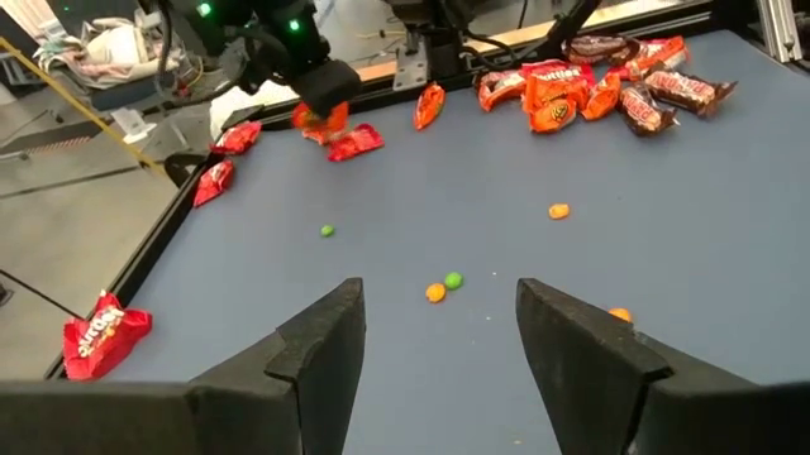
Align with the red candy at 99,340: left or right? Return JSON.
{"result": "left"}

You're trying to reach the brown candy at 648,119. Move left or right? Return JSON.
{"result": "right"}

Still short of the red candy at 99,340 after the jaws advance 0.37m straight ahead? Return JSON.
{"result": false}

What is the projected distance from the fingertips to the brown candy at 648,119 along the approach direction (metres)? A rough figure will do. Return JSON.
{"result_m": 0.31}

How much up-down offset separates the brown candy at 648,119 from the TCP's approach line in the tool frame (metres)? A rough figure will do. Return JSON. Count down as positive.
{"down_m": -0.02}

